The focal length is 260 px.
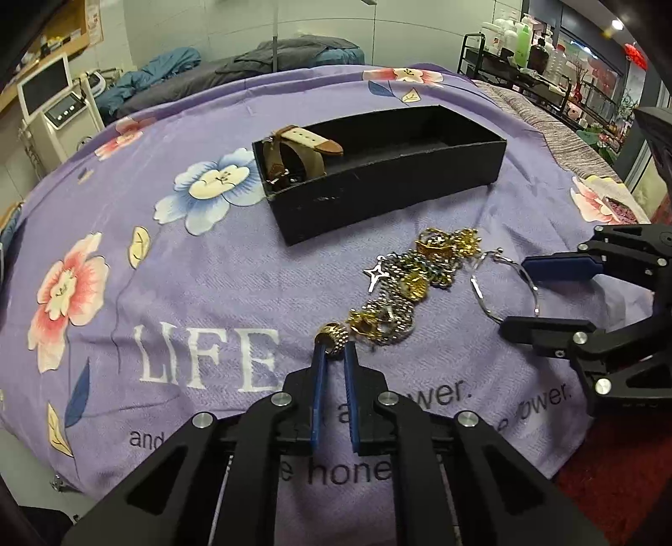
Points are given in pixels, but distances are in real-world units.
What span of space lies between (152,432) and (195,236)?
0.481 ft

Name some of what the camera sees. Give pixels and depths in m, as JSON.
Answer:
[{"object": "box", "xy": [390, 185], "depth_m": 0.157}, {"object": "watch strap", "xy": [308, 140], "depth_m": 0.146}]

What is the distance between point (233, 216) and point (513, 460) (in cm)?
22.0

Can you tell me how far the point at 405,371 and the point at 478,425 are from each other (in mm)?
58

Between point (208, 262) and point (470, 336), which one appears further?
point (208, 262)

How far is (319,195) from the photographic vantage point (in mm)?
145

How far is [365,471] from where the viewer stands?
93 mm

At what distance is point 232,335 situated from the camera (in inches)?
5.06

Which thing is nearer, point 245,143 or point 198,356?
point 198,356

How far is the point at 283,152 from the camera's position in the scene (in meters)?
0.20

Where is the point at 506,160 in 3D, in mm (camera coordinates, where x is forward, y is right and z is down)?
(201, 177, -129)

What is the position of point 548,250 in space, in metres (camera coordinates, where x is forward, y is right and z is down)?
(0.140, 0.157, -0.025)

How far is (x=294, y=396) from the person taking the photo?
0.08 m

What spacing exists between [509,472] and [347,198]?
0.16 m

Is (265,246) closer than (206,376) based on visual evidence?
No

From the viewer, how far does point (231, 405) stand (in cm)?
10.6

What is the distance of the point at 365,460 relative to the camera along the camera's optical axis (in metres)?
0.10

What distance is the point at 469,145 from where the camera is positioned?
149mm
